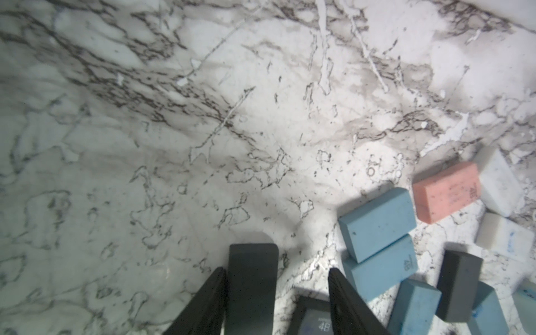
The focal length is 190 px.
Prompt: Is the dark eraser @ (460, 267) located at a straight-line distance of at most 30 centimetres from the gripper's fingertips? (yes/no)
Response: yes

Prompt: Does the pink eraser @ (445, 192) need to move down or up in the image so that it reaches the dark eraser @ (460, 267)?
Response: down

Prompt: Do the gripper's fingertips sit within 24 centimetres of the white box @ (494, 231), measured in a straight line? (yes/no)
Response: yes

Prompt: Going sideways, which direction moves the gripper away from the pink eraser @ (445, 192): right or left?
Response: left

